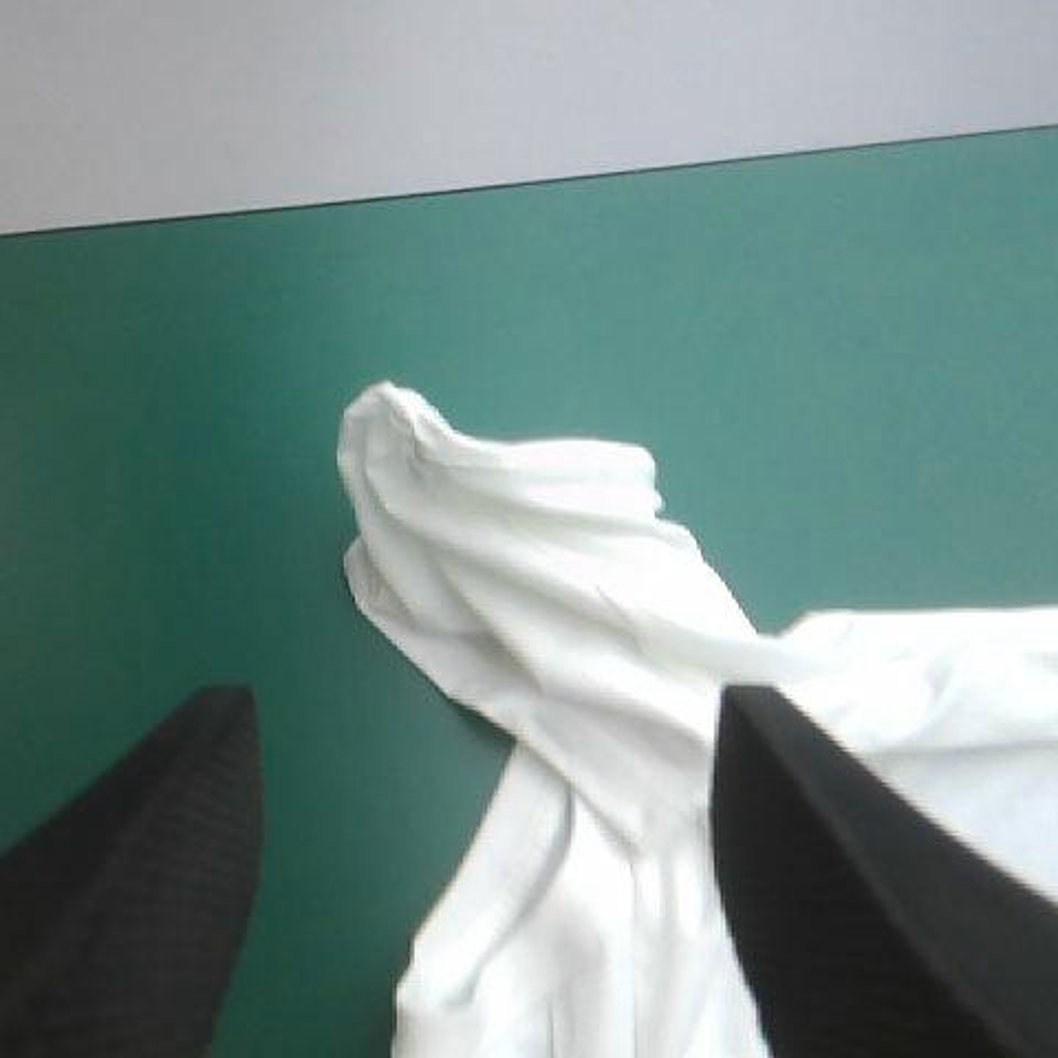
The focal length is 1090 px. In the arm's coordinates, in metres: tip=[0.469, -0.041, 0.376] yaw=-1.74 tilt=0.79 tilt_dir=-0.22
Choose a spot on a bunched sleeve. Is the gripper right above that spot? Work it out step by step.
Bunched sleeve: pixel (514, 585)
Going straight down, the gripper lands at: (461, 910)
Error right in the image ≈ 0.023 m
Error up in the image ≈ 0.115 m
Image right, in the arm's axes = (cos(yaw), sin(yaw)) = (cos(-1.74), sin(-1.74)) = (-0.168, -0.986)
Image up, in the arm's axes = (-sin(yaw), cos(yaw)) = (0.986, -0.168)
Move = error right × image right + error up × image up = 0.023 × (-0.168, -0.986) + 0.115 × (0.986, -0.168) = (0.110, -0.042) m
Goal = tip + move = (0.469, -0.041) + (0.110, -0.042) = (0.579, -0.083) m
Length of the move = √(0.110² + (-0.042)²) = 0.118 m
Lined up (within 0.02 m)? 0.118 ≥ 0.02, so no
